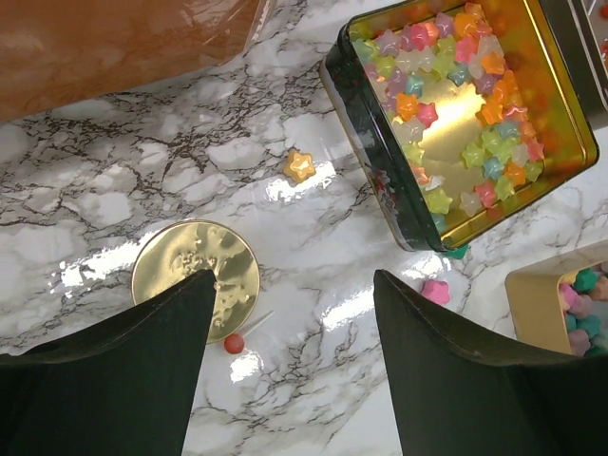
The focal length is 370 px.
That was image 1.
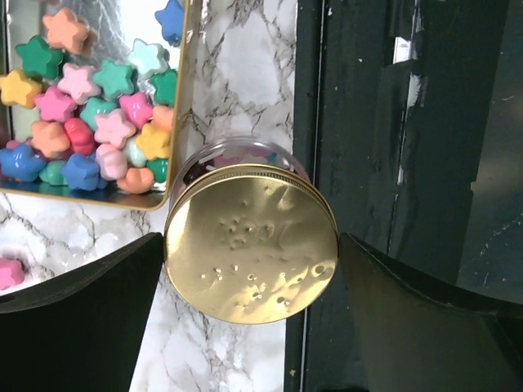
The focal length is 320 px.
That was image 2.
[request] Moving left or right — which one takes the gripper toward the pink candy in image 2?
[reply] left
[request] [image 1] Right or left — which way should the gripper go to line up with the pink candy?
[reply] right
